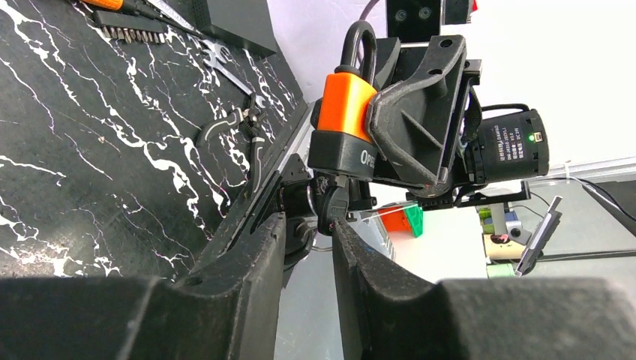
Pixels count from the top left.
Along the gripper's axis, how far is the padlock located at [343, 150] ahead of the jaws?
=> 0.013 meters
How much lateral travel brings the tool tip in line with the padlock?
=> 0.015 meters to the right
